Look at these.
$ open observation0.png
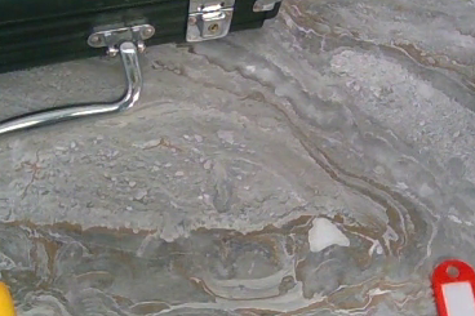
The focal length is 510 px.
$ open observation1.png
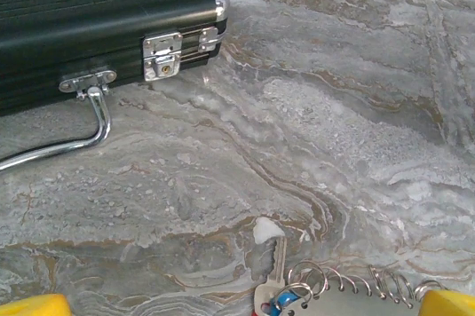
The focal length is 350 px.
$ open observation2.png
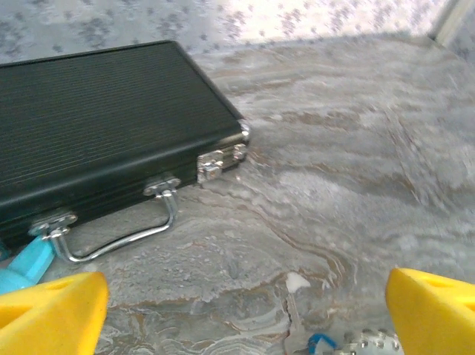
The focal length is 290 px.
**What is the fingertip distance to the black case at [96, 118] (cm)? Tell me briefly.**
It's 24.8 cm.

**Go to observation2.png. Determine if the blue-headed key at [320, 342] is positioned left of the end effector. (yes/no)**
No.

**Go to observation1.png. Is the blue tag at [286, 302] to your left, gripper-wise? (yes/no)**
No.

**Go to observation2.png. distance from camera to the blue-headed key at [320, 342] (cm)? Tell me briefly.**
The depth is 22.0 cm.

